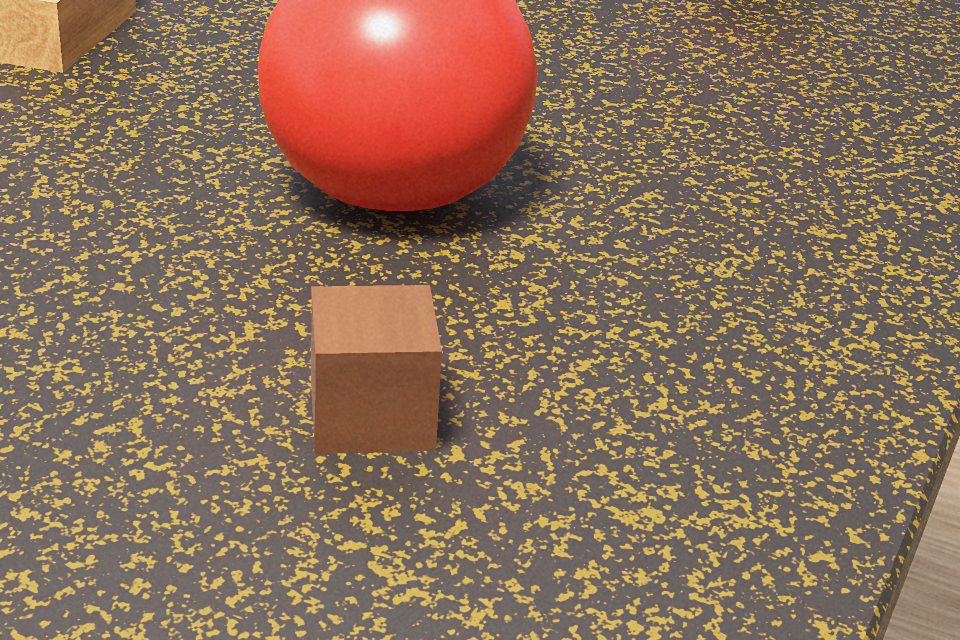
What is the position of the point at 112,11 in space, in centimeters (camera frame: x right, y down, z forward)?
(-13.7, -11.5, 57.3)

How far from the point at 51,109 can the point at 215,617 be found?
253mm

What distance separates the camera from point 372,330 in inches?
14.36

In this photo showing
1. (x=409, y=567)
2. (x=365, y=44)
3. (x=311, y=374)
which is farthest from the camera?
(x=365, y=44)

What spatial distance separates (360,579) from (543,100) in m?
0.26

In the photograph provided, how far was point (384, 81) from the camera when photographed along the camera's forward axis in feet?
1.39

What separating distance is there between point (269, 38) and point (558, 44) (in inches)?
6.90

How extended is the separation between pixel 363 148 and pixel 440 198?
0.104 ft

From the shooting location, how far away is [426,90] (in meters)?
0.42

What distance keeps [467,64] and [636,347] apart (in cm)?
9.2

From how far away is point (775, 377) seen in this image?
1.348 ft

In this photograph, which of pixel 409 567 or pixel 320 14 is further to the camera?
pixel 320 14

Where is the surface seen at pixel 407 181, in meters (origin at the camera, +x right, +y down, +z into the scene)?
(-0.021, -0.040, 0.440)

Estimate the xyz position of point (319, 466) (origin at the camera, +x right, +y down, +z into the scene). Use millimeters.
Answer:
(-38, 35, 367)

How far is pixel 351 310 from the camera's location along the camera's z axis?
37.1cm

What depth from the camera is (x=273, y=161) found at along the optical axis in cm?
49.7

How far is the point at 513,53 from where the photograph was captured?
441 millimetres

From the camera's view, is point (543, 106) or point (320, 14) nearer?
point (320, 14)

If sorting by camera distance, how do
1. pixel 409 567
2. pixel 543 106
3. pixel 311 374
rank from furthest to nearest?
pixel 543 106
pixel 311 374
pixel 409 567

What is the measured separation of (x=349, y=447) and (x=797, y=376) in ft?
0.41

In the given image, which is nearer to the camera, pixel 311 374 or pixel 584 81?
pixel 311 374

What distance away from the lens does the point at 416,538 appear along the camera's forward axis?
0.35 m

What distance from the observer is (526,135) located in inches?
20.65
